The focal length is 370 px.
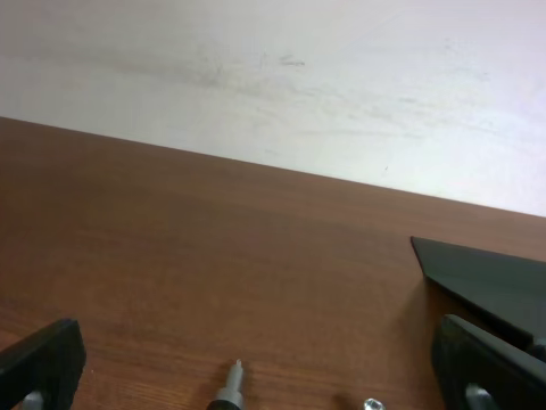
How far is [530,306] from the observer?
1.327 ft

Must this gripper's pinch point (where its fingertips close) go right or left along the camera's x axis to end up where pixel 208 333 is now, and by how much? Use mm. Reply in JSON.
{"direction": "left", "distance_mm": 50}

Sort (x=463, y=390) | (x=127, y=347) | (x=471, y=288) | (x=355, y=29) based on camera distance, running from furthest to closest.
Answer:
(x=355, y=29) → (x=471, y=288) → (x=127, y=347) → (x=463, y=390)

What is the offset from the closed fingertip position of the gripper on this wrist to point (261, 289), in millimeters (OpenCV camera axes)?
(-8, 50, 270)

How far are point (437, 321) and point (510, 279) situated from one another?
0.504 ft

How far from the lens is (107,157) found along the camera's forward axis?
0.562 meters

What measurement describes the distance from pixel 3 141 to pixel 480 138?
0.740 metres

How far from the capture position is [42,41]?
0.565 metres

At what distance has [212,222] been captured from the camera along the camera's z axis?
1.494 ft

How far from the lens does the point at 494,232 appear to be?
0.562 meters

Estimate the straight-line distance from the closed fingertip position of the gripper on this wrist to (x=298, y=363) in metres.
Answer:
0.224

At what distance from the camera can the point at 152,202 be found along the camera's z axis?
472mm

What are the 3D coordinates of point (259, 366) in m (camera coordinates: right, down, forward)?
(-0.011, 0.127, 0.289)

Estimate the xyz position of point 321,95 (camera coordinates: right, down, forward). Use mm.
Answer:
(74, -169, 571)

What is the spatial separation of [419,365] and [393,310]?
0.208 feet

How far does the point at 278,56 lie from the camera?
0.550 meters

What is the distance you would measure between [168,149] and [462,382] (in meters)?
0.602

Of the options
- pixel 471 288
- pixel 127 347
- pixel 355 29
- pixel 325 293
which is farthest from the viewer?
pixel 355 29

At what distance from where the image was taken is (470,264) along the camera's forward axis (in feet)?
1.542

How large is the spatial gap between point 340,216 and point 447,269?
149 mm

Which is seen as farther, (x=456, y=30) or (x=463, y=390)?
(x=456, y=30)

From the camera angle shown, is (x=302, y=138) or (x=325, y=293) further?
(x=302, y=138)

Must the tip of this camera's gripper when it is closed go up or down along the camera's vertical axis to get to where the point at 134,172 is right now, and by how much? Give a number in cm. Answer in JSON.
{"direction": "up", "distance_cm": 8.2}

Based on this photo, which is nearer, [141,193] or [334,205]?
[141,193]

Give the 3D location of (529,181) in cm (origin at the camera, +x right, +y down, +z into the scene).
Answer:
(41.6, -3.8, 61.0)

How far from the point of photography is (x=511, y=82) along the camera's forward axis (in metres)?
0.542

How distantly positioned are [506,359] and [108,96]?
0.647 metres
